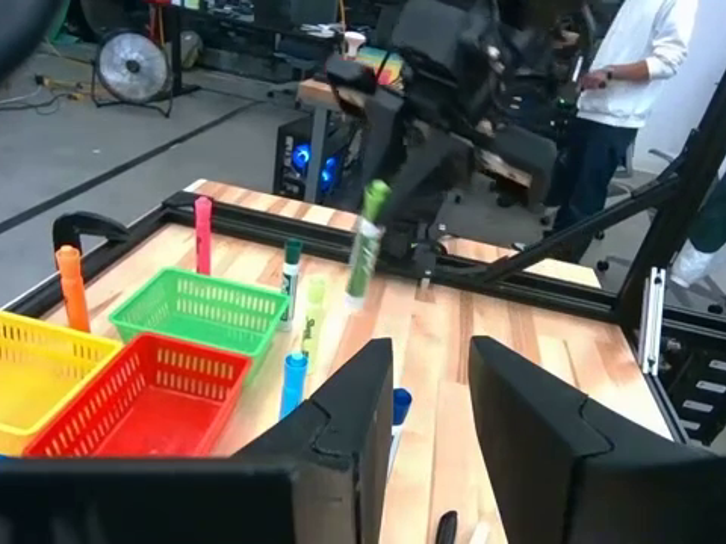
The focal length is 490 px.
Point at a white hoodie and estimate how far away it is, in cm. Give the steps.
Location: (617, 106)
Endpoints: (604, 41), (671, 76)
Span in the image = √((671 - 604)² + (76 - 41)²) = 76 px
Physical span ≈ 28.5 cm
Depth = focal length · physical span / span in the image = 490 · 28.5 / 76 = 183.8 cm
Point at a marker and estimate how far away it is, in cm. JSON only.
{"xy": [65, 256], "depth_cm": 44.1}
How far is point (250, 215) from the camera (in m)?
0.802
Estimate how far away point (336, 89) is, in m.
0.380
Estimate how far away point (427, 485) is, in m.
0.442
